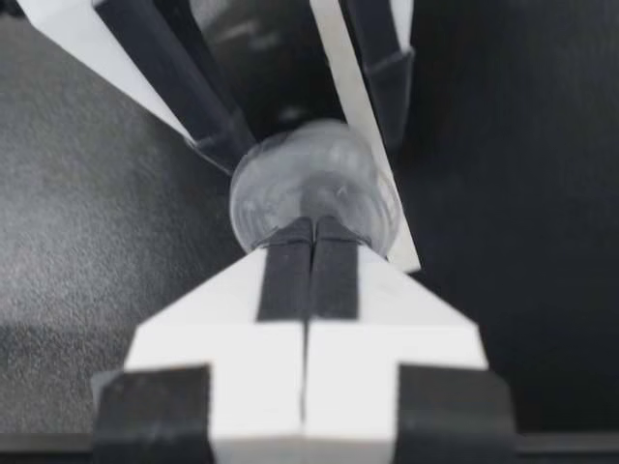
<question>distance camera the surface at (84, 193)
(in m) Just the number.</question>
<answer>0.233</answer>
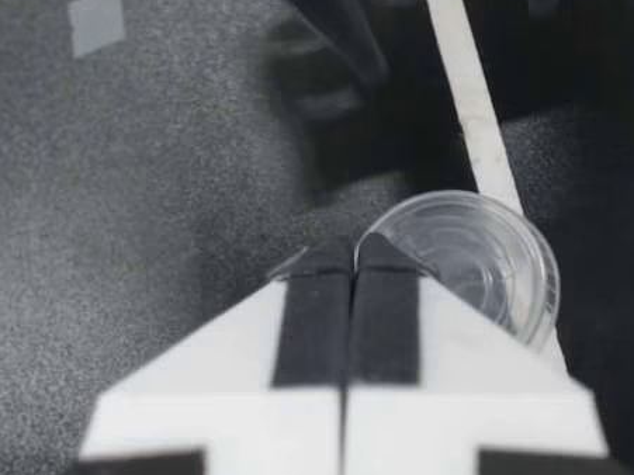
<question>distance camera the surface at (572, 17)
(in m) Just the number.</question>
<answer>0.238</answer>
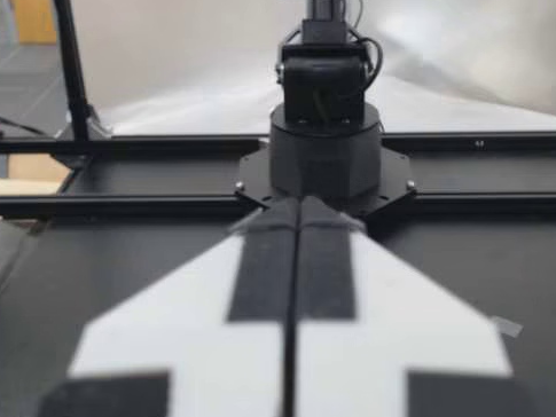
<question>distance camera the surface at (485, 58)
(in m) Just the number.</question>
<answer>1.061</answer>
